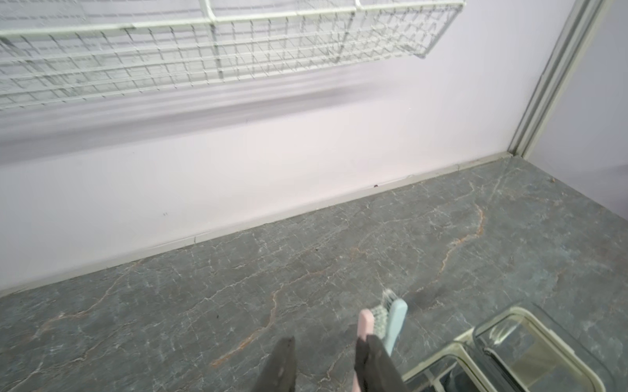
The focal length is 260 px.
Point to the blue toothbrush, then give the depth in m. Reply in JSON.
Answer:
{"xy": [395, 322], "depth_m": 0.160}

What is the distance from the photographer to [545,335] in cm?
22.0

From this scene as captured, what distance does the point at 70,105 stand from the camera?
32.7 centimetres

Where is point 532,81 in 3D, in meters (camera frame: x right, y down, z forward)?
(0.471, -0.230, 0.557)

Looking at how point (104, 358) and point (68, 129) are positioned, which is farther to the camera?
point (68, 129)

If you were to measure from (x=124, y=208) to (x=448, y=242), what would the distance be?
0.512 metres

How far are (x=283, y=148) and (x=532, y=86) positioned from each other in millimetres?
560

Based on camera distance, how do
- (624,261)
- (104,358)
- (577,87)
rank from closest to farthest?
(104,358), (624,261), (577,87)

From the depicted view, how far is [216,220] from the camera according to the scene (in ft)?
1.557

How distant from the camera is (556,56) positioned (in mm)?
525

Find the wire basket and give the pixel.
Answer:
(210, 14)

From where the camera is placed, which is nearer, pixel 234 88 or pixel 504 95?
pixel 234 88

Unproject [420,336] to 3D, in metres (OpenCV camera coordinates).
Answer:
(0.131, 0.163, 0.315)

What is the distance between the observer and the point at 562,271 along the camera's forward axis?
1.225ft

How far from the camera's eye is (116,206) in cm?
40.5

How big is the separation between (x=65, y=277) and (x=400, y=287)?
0.494 metres

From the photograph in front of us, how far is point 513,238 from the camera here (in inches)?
16.69

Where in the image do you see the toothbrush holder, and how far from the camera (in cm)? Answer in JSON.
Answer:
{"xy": [471, 365], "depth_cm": 20.4}

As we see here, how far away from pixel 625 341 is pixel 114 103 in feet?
2.237

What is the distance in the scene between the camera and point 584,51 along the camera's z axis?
498mm
